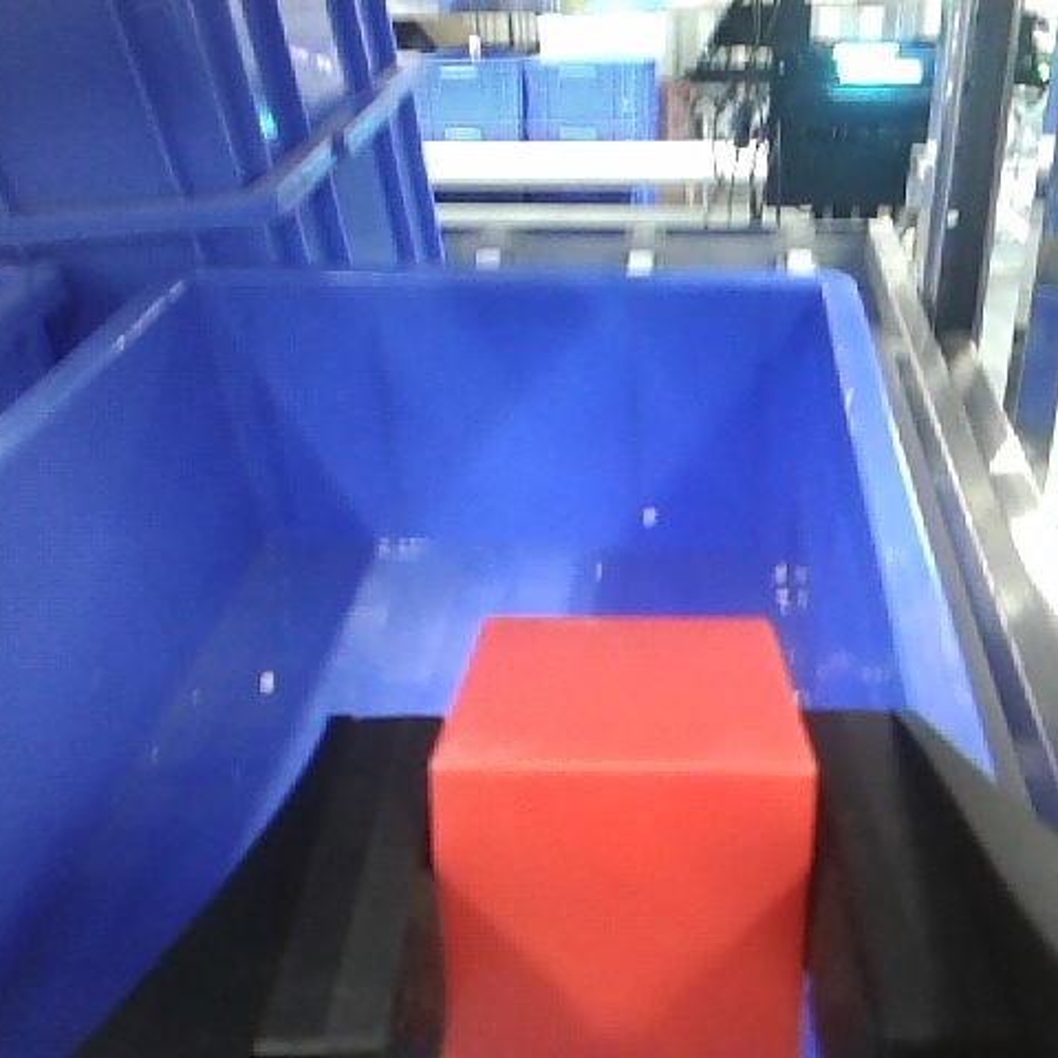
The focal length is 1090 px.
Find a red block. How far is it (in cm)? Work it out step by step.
Pixel: (624, 827)
Endpoints: (430, 837), (814, 837)
Apparent size = 814 − 430 = 384 px
Actual size ≈ 3.3 cm
Depth = focal length × actual size ÷ apparent size = 1090 × 3.3 ÷ 384 = 9.4 cm
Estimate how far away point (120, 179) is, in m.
0.56
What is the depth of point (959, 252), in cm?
86.7
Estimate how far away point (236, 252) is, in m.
0.58
